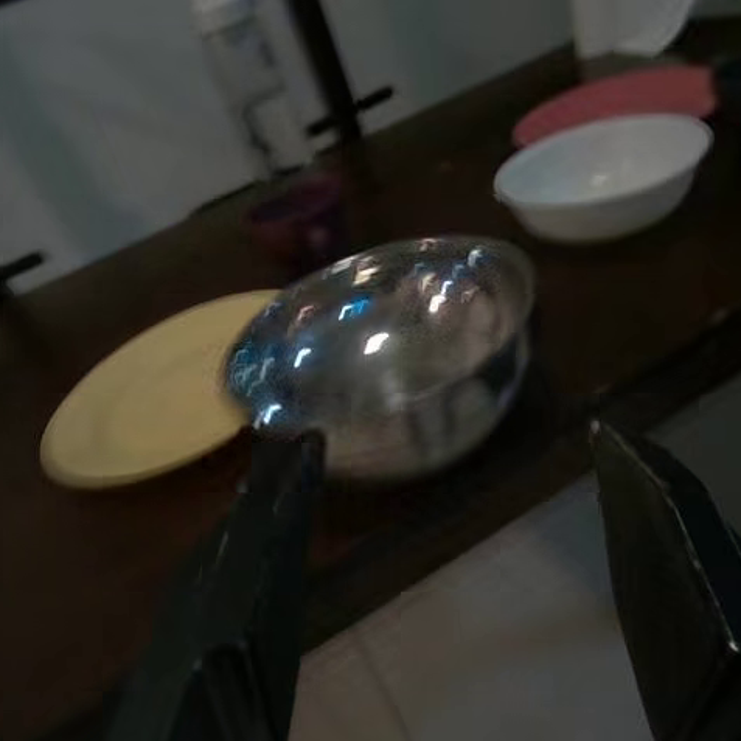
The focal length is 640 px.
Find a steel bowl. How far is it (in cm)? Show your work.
Pixel: (393, 345)
Edges: (226, 358), (528, 358)
Size in pixels = 528 - 226 = 302 px
Physical size ≈ 18.6 cm
Distance from the camera = focal length × physical size / size in pixels = 640 × 18.6 / 302 = 39.4 cm
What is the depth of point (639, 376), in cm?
36.5
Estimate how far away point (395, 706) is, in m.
0.965
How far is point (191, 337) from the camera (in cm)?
55.7
